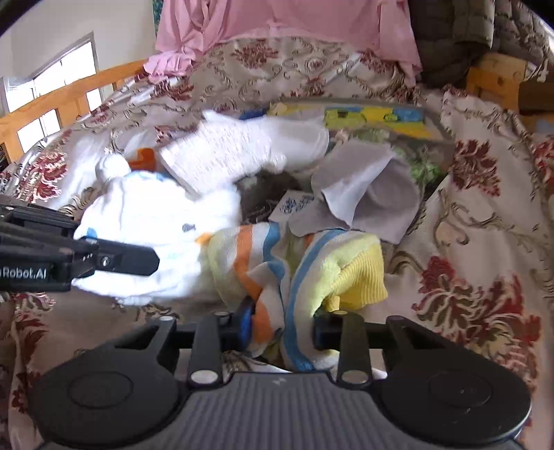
the surface at <468, 146> camera distance = 32.8 cm.
3D dist the surface at <437, 102> to the surface at <411, 332> = 65.5 cm.
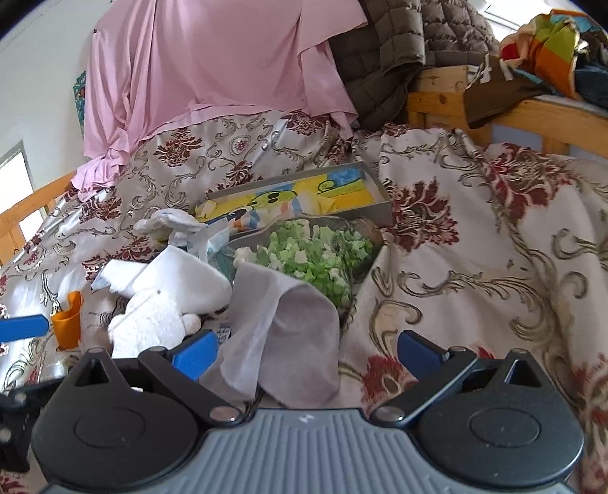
the surface at <331, 328> camera distance = 20.2 cm.
3D dist the surface at <372, 269> to the surface at <242, 106> = 76.7 cm.
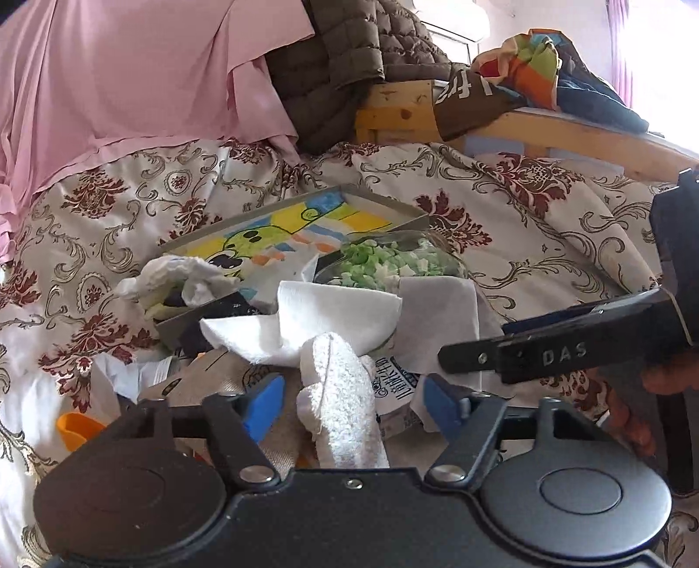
the surface at <253, 323> camera distance = 17.8 cm.
3D dist the surface at <548, 364> to the surface at <378, 93> = 78.3 cm.
